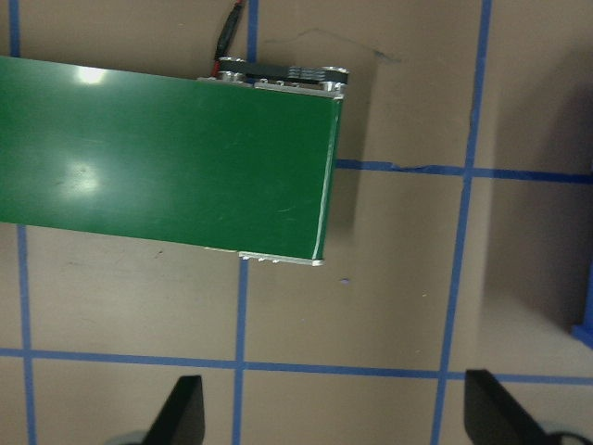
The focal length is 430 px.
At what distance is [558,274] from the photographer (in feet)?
1.61

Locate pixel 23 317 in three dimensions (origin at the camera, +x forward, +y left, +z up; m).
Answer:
(0.486, 0.318, -0.112)

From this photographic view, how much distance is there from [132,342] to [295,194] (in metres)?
0.27

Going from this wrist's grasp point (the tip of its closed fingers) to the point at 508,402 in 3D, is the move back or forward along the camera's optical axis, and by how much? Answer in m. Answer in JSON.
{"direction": "back", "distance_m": 0.040}

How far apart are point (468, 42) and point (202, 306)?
40.6 centimetres

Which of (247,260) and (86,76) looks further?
(247,260)

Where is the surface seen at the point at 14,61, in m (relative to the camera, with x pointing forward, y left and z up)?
(0.378, 0.256, 0.141)

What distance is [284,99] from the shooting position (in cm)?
38.3

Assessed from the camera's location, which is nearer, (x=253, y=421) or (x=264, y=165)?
(x=264, y=165)

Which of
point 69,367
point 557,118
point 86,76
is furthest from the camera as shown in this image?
point 69,367

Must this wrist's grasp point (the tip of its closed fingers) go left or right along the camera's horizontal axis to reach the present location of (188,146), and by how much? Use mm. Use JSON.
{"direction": "left", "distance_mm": 115}

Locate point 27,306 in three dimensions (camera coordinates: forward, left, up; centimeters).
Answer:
(48.4, 31.2, -9.9)

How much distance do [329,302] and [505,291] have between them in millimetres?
203

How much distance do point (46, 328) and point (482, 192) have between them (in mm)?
516

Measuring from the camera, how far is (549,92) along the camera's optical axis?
1.494 feet

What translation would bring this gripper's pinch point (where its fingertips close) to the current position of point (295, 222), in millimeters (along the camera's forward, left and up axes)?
(243, 17, 57)

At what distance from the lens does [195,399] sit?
13.5 cm

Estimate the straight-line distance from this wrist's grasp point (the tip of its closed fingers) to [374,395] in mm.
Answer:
389

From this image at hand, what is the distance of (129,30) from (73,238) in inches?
9.08

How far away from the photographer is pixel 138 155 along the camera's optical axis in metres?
0.39

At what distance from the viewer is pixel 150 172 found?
39.5 centimetres

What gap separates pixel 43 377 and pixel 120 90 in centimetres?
35.3

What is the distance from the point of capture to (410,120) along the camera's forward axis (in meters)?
0.46

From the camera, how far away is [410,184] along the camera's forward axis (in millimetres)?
469

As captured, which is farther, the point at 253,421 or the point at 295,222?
the point at 253,421

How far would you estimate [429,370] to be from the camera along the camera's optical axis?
506 mm

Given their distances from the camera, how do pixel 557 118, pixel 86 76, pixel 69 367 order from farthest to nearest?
pixel 69 367, pixel 557 118, pixel 86 76
